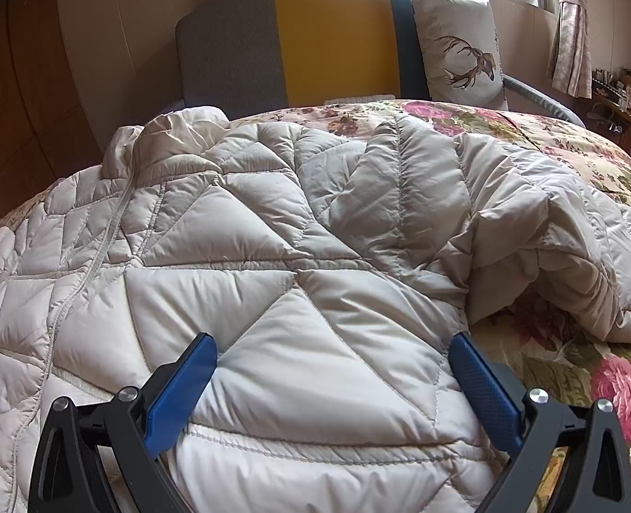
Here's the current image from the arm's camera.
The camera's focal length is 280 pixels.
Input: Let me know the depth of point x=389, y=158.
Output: Estimated at 16.9 centimetres.
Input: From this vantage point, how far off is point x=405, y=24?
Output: About 71.2 centimetres.
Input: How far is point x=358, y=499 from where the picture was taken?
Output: Estimated at 6.7 centimetres.
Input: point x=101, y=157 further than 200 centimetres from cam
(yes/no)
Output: No
